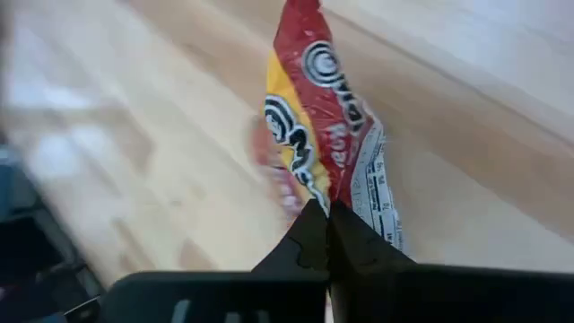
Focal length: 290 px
The spot at pixel (455, 74) is at a depth of fourteen centimetres.
Taking the spot at pixel (557, 233) as the reference, the spot at pixel (132, 37) is farther away by fourteen centimetres.
Seen from the camera, the spot at pixel (494, 233) lies at a depth of fourteen centimetres.
Along the camera's viewing axis, the spot at pixel (519, 56) is thirteen centimetres out.
From the lens, the spot at pixel (500, 54) is about thirteen centimetres away.
Looking through the camera, the spot at pixel (300, 261) is about six centimetres away.
Straight-line distance, the spot at pixel (300, 261) to the spot at pixel (500, 54): fourteen centimetres.
